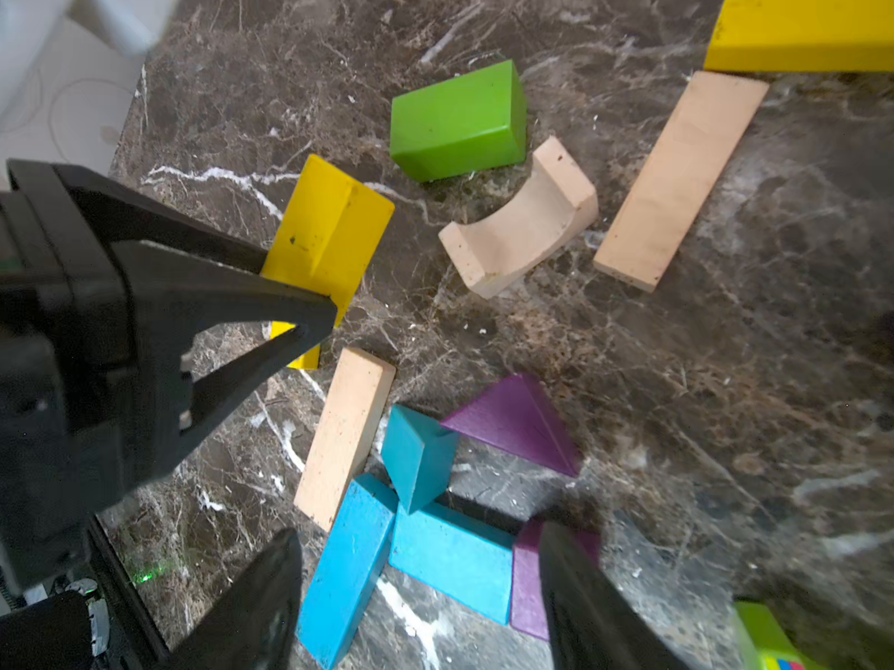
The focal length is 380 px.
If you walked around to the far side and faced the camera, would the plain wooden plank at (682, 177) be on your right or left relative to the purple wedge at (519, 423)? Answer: Left
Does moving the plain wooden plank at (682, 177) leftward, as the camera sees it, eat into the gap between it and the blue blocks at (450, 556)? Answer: Yes
